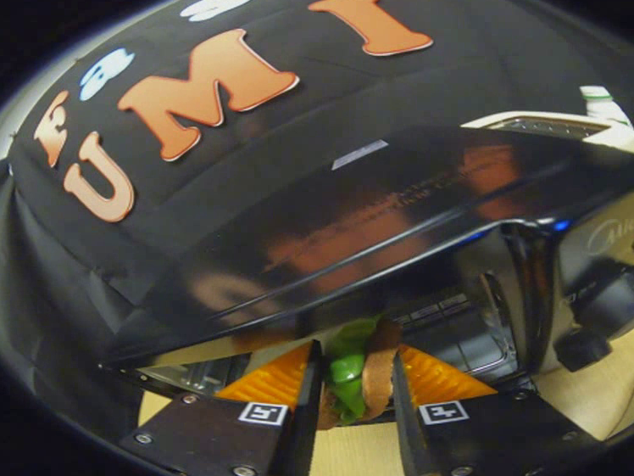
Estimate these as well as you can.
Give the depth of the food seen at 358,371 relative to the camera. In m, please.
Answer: Depth: 0.111 meters.
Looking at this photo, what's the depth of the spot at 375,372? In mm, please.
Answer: It's roughly 107 millimeters from the lens.
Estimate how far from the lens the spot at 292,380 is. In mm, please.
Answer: I'd estimate 101 millimeters.
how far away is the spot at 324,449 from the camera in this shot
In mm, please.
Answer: Roughly 204 millimeters.
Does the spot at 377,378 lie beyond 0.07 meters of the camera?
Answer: yes
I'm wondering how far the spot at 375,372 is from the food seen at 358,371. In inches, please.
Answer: Roughly 0.3 inches.
